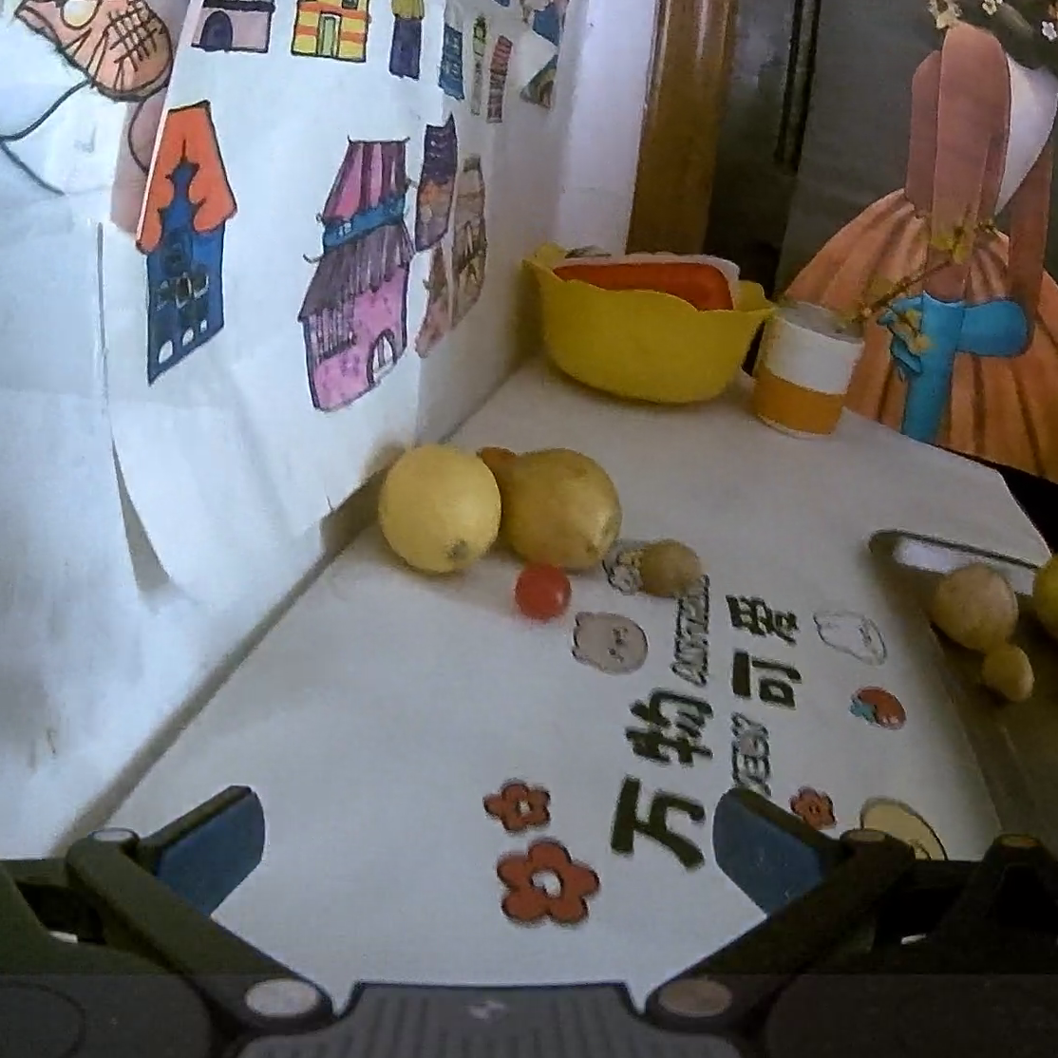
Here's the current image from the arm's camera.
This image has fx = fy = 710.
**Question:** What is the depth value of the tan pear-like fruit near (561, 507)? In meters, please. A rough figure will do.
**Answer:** Approximately 0.31 m.

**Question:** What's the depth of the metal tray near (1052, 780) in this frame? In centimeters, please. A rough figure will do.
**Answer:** Approximately 25 cm.

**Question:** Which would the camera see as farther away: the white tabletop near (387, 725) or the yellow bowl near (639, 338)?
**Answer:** The yellow bowl.

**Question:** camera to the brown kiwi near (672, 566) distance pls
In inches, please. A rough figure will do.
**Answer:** Approximately 13 in.

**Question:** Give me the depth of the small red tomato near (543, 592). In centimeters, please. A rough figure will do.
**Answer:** Approximately 30 cm.

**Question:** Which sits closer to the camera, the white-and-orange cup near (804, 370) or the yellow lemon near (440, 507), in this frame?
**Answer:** The yellow lemon.

